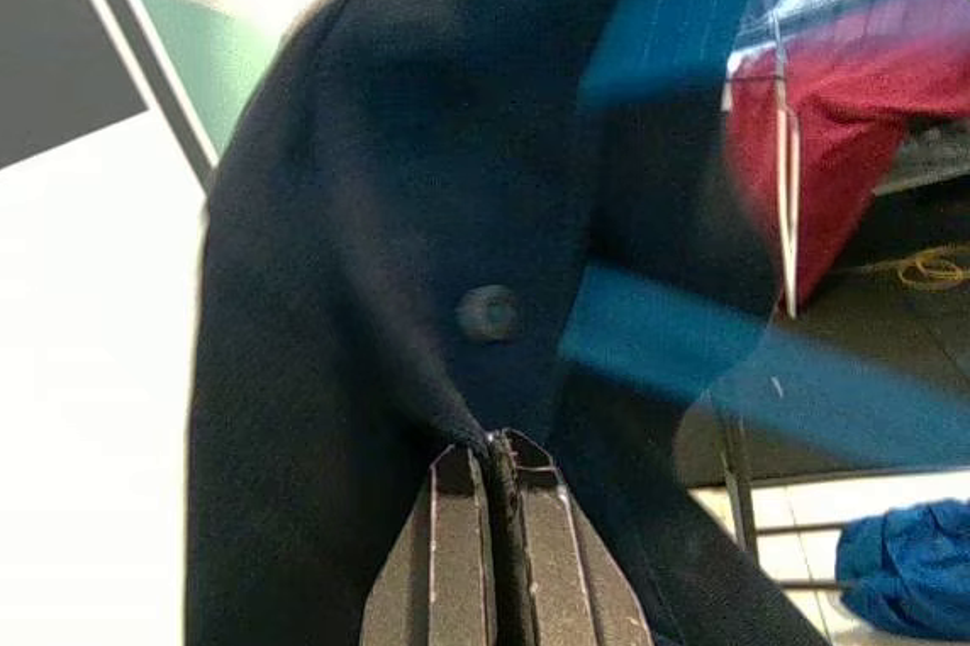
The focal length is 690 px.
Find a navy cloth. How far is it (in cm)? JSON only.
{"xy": [904, 560], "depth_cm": 85.4}
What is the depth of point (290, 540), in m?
0.10
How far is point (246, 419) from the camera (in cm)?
10.0
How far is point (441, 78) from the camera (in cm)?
10.9
